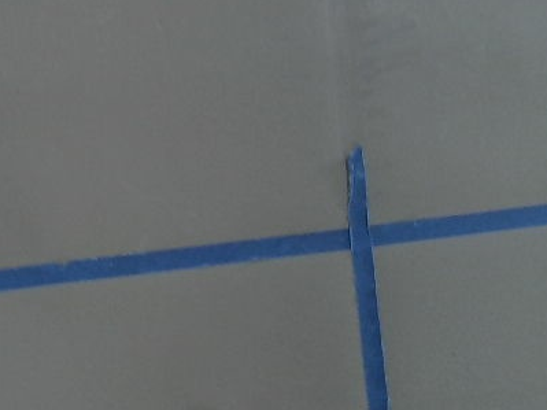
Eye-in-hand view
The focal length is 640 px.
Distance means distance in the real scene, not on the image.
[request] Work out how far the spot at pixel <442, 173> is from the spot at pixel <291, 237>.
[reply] approx 0.075 m
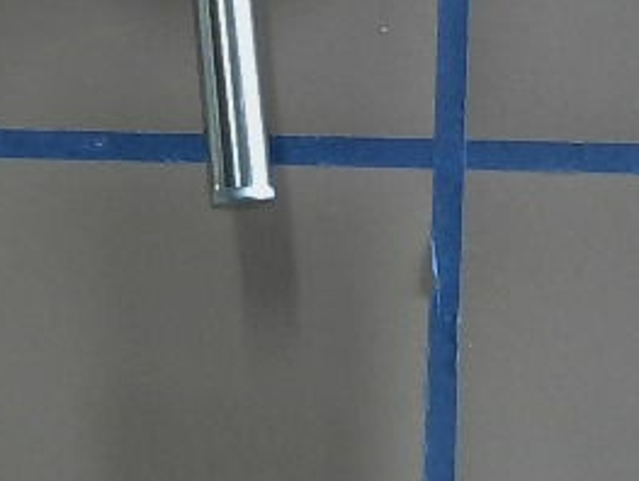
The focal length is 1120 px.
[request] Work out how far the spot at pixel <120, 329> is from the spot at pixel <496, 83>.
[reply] approx 0.150 m
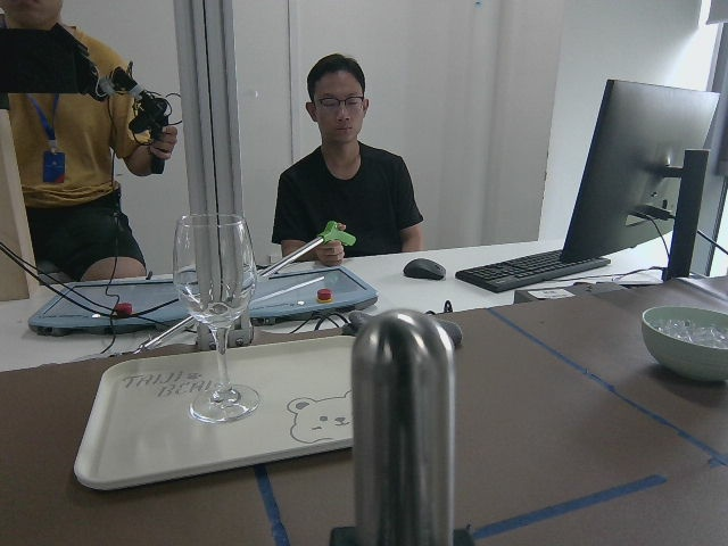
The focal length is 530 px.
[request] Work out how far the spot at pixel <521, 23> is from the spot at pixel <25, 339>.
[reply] approx 2.275 m
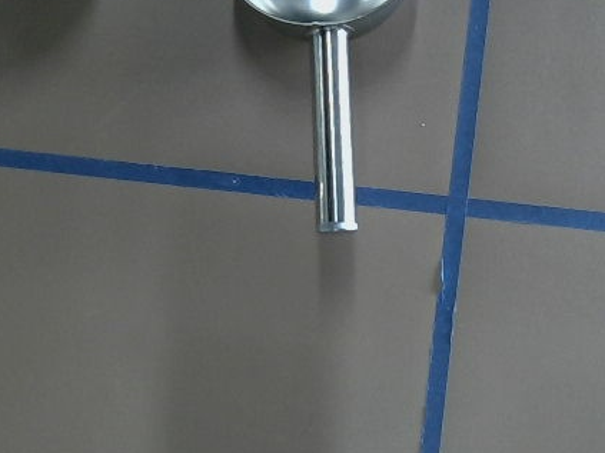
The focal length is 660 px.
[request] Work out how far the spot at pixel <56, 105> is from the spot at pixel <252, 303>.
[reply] approx 0.151 m
